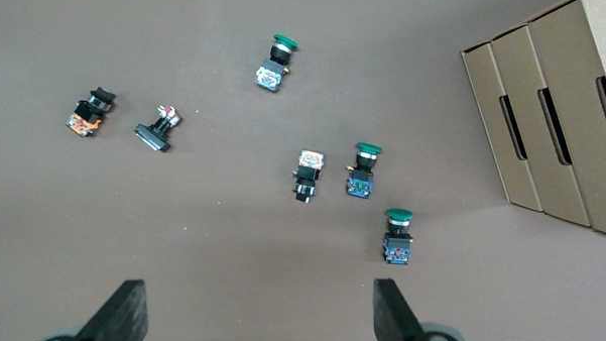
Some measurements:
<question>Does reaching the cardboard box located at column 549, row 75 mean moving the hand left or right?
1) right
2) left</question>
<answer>1) right</answer>
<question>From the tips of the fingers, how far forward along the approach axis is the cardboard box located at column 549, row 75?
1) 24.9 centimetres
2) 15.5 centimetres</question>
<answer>1) 24.9 centimetres</answer>
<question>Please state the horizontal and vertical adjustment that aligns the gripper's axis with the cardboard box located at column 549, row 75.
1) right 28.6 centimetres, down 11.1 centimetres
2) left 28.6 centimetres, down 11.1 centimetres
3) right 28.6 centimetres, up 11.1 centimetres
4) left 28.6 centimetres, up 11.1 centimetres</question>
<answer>3) right 28.6 centimetres, up 11.1 centimetres</answer>
